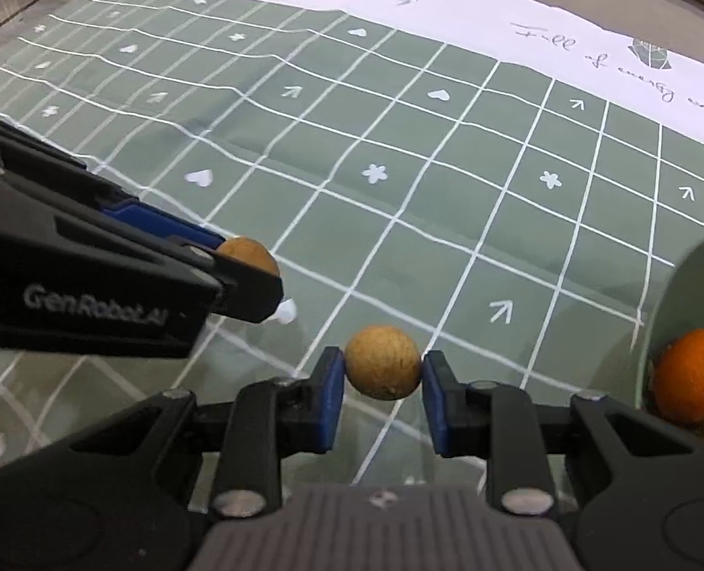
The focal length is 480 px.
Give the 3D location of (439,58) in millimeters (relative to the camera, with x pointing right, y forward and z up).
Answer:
(68, 358, 181)

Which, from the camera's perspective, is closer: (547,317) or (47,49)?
(547,317)

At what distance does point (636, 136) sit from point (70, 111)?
1.468 feet

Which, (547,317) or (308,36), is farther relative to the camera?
(308,36)

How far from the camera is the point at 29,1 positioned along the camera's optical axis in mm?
1521

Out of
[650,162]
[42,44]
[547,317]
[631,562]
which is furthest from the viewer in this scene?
[42,44]

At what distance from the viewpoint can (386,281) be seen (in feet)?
0.808

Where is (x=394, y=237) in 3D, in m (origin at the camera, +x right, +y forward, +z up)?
(0.022, 0.260, 0.026)

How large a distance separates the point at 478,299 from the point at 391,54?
22.8 centimetres

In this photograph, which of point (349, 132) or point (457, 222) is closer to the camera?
point (457, 222)

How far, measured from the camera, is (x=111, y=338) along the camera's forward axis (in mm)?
83

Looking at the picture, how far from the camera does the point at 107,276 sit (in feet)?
0.249

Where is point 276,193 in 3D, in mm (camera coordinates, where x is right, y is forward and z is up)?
(-44, 280, 53)

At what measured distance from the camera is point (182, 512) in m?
0.054

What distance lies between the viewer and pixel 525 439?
7.8 centimetres

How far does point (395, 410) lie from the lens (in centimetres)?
21.1

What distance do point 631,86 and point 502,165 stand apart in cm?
18.1

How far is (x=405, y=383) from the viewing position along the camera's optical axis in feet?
0.500

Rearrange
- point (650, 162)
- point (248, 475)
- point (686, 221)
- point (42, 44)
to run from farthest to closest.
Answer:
point (42, 44)
point (650, 162)
point (686, 221)
point (248, 475)

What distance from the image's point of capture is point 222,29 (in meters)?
0.392

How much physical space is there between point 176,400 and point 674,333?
0.200 metres

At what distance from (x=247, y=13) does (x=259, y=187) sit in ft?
0.791

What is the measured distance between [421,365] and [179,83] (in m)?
0.305
